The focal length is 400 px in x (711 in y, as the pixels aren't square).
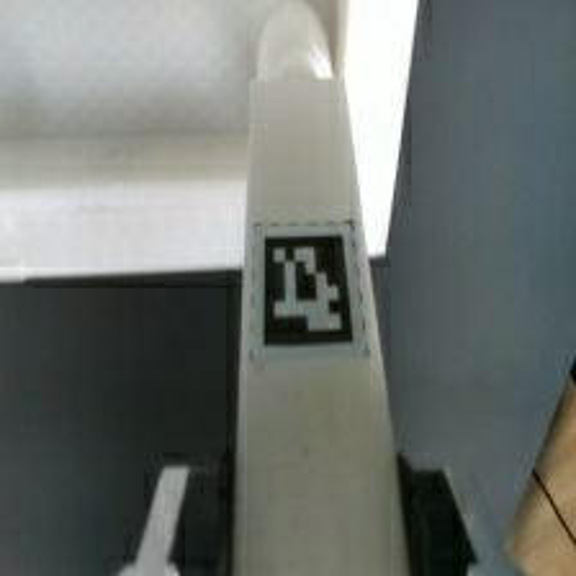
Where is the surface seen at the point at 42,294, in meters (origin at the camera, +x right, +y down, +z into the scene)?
(-0.143, 0.004, 0.234)

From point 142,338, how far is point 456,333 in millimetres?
201

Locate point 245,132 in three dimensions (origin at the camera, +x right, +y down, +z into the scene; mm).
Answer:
(-23, -43, 203)

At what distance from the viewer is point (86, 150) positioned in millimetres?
192

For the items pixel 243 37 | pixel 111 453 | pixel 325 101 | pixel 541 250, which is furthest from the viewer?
pixel 111 453

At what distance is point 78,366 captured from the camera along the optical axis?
0.26m

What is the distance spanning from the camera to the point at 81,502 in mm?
306

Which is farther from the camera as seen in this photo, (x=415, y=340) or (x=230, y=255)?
(x=415, y=340)

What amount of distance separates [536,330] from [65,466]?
1.082ft

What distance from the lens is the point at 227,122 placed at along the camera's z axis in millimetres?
201

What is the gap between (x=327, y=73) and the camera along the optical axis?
17.1 cm

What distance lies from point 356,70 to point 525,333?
18.1cm

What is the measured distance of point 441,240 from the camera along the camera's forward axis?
0.789ft

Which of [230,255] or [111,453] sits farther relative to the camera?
[111,453]

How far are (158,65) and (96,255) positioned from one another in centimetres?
5.8

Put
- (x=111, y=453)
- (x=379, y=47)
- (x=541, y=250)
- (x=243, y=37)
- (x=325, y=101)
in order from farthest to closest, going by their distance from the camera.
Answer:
(x=111, y=453) > (x=541, y=250) > (x=243, y=37) > (x=379, y=47) > (x=325, y=101)

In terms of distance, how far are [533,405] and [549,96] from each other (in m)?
0.15

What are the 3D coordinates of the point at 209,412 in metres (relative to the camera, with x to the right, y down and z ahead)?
(-0.057, 0.050, 0.280)

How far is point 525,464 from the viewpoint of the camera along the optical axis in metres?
0.33

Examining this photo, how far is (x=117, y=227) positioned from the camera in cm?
18.8

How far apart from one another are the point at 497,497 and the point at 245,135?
11.06 inches

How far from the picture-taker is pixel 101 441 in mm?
283

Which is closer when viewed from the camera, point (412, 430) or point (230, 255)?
point (230, 255)
